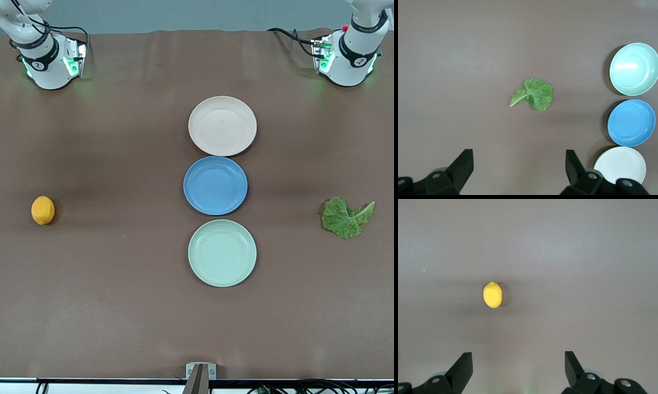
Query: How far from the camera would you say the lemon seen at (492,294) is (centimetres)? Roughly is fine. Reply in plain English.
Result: That's 52 cm.
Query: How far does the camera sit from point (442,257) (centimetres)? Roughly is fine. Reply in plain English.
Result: Somewhere near 55 cm.
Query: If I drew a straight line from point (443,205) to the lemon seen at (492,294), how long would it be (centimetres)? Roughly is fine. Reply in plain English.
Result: It comes to 33 cm.
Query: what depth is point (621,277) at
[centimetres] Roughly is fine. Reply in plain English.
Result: Roughly 56 cm.
